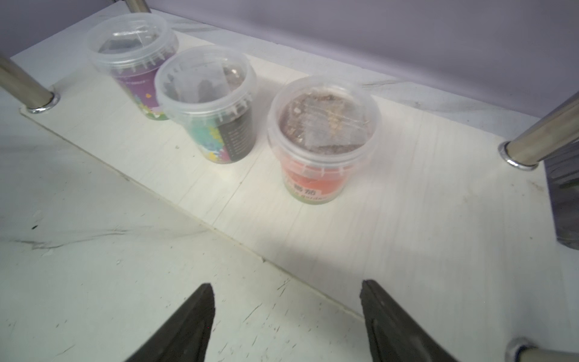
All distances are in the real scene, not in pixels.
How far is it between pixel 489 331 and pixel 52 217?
401 millimetres

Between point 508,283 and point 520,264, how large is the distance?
18 millimetres

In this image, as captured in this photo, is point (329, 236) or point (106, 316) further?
point (106, 316)

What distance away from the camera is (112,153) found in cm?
19.0

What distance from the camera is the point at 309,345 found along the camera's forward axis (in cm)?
17.2

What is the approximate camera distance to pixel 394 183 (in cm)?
17.4

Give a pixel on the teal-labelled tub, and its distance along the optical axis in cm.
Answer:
(207,103), 12.6 cm

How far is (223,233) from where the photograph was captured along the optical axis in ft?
0.504

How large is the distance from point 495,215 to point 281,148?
17.9cm

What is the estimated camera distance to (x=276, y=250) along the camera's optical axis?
0.483 ft

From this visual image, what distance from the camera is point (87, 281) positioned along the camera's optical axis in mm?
195

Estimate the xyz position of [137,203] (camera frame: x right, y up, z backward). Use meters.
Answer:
(-0.172, -0.029, -0.235)

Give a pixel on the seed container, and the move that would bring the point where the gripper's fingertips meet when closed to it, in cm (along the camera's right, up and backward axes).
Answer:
(322, 141), offset (2.1, 7.0, -2.6)

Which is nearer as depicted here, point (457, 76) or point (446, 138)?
point (446, 138)

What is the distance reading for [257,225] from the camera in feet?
0.513

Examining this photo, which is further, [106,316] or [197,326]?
[106,316]

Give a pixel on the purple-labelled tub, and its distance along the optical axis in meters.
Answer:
(131, 53), 0.155 meters

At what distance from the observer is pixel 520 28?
10.61 inches

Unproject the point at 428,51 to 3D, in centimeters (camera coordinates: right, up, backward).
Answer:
(23.4, 19.2, -33.3)

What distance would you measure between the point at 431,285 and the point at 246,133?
168 millimetres
